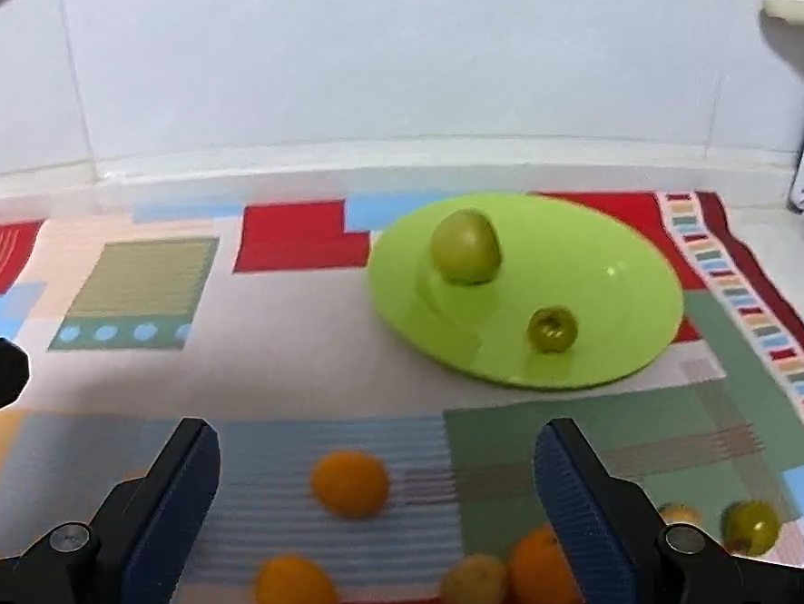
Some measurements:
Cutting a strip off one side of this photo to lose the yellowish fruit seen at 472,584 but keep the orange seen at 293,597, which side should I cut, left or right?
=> right
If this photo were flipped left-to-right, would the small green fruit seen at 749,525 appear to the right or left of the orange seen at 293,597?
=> left
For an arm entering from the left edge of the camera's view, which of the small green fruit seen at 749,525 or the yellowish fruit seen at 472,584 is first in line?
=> the yellowish fruit
